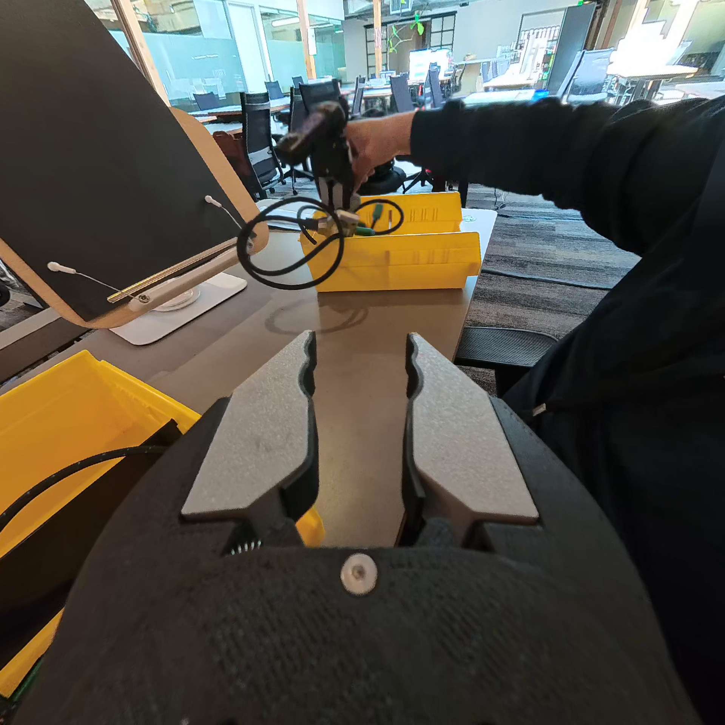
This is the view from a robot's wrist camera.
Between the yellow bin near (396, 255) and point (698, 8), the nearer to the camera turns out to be the yellow bin near (396, 255).
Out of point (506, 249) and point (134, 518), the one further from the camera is point (506, 249).
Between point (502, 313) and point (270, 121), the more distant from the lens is point (270, 121).
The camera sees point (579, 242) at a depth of 2.30 m.
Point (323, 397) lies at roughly 0.38 m from the camera.
